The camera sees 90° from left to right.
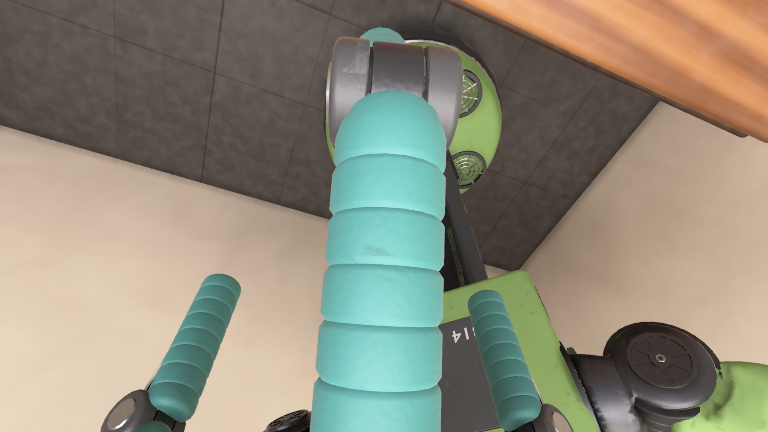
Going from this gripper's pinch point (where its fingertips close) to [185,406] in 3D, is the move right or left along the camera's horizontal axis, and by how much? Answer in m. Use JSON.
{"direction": "left", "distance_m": 0.047}

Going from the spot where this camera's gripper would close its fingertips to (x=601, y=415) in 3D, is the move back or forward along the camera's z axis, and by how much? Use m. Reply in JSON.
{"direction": "forward", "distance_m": 0.226}

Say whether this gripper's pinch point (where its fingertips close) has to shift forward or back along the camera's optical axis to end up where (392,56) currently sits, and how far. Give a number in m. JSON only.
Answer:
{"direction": "back", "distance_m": 0.085}

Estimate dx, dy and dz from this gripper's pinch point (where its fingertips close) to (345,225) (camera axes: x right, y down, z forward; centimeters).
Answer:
(0.3, -0.5, -9.0)

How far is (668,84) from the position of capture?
0.425 meters

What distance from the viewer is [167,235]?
4.083 feet

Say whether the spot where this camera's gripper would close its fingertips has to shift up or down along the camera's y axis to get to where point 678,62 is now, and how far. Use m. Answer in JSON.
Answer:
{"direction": "up", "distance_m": 0.171}

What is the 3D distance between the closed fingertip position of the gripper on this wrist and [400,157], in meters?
0.091

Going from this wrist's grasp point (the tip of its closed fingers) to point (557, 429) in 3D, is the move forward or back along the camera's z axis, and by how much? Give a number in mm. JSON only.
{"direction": "back", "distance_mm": 23}

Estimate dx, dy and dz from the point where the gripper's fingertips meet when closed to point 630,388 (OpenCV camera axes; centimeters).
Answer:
(23.8, 15.6, 22.8)

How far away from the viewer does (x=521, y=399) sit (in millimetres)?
113

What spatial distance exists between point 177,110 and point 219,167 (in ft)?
0.795

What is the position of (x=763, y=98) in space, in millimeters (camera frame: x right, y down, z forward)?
(434, -134, 437)

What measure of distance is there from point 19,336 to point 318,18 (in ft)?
3.666

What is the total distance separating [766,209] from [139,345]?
62.74 inches

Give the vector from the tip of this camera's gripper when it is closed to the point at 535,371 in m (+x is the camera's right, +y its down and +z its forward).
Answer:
(0.163, 0.154, 0.263)

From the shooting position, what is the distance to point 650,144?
4.337 ft

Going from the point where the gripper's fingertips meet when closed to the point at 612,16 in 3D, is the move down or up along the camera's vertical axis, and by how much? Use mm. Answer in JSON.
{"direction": "up", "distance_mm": 205}

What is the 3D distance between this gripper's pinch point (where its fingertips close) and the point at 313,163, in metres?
1.369

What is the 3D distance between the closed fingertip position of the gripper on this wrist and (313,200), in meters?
1.459
